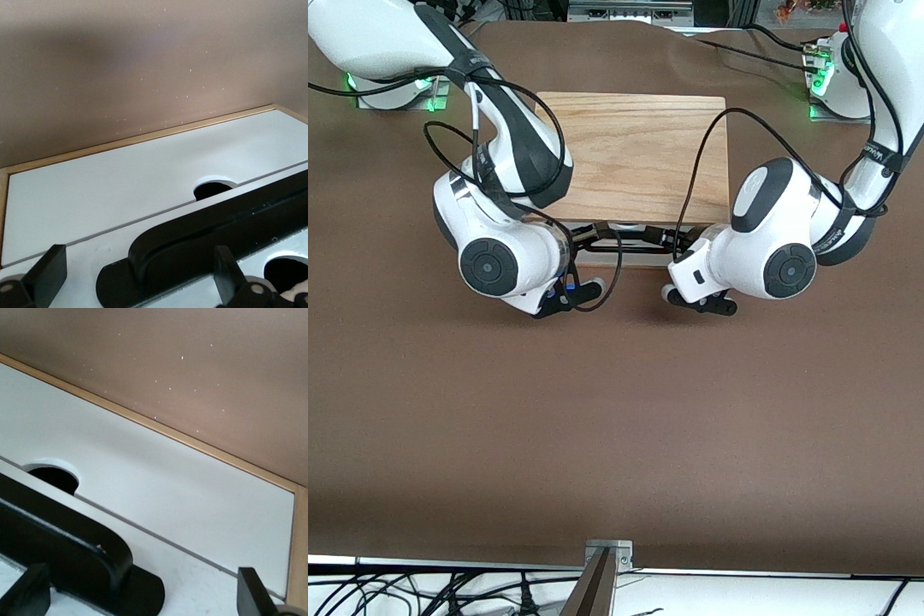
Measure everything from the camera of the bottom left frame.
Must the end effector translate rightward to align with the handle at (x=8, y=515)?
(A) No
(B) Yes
(A) No

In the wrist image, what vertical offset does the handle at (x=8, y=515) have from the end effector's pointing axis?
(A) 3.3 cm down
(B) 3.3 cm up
(B) 3.3 cm up

